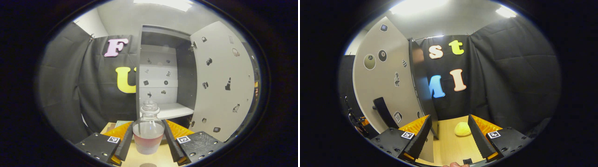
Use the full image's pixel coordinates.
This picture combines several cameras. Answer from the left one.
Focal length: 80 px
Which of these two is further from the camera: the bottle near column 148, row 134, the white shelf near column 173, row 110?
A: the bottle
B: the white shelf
B
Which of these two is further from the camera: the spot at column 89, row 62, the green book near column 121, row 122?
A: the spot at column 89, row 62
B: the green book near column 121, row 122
A
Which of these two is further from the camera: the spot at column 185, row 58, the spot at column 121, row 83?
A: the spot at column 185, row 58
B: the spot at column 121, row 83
B
